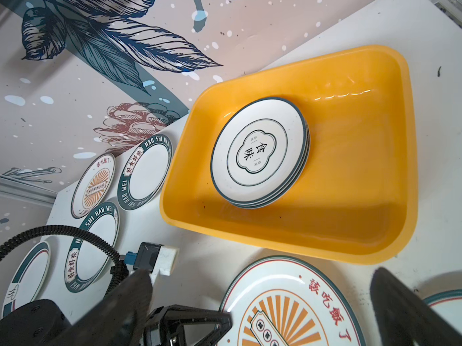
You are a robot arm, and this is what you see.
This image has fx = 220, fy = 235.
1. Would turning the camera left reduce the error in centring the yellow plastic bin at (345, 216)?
no
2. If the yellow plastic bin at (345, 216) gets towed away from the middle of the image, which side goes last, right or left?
left
